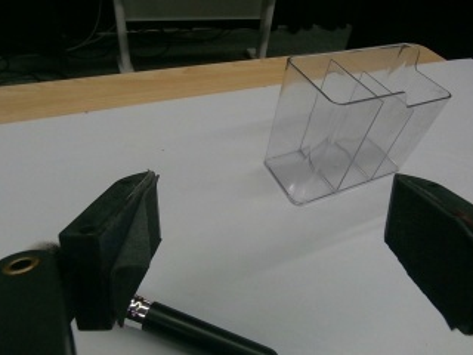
- What depth would a depth sensor at the camera report for the pen in mm? No need to be exact.
- 176 millimetres
- the organizer, width
Answer in mm. No need to be exact.
- 146 millimetres
- What's the distance from my viewpoint to the organizer in mm? No need to be exact.
- 211 millimetres
